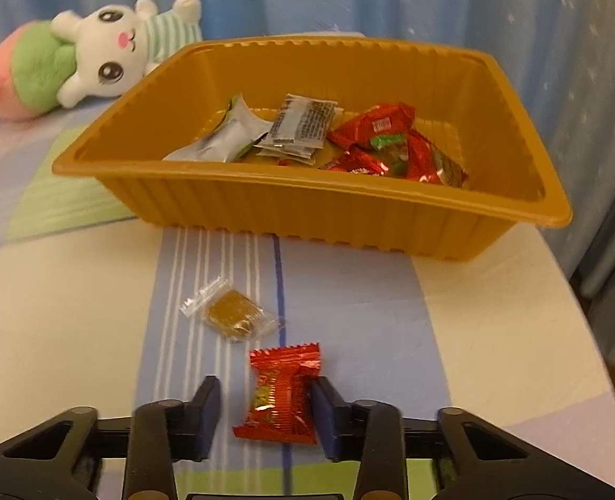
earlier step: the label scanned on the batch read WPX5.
With the red-wrapped snack at (281, 401) as zero, what's the depth of the orange tray at (318, 221)? A rough figure will do. Answer in a sentence.
Answer: The gap is 60 mm.
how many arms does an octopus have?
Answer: eight arms
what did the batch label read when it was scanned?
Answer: the batch label read WPX5.
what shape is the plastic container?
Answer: rectangular, with sloping sides
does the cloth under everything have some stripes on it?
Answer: yes, it does
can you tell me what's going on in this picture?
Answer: a gripper is reaching toward a small red packet on a patterned cloth, with a clear packet nearby, an orange tray holding more packets behind it and a plush toy in the back corner.
Estimate the distance from the camera to point (484, 77). A rough figure will do. Tell me briefly.
Answer: 269 mm from the camera.
Length of the straight line joining point (373, 49) and the red-wrapped snack at (281, 401)? A rough figure will do. Answer in a sentence.
Answer: It's about 282 mm.
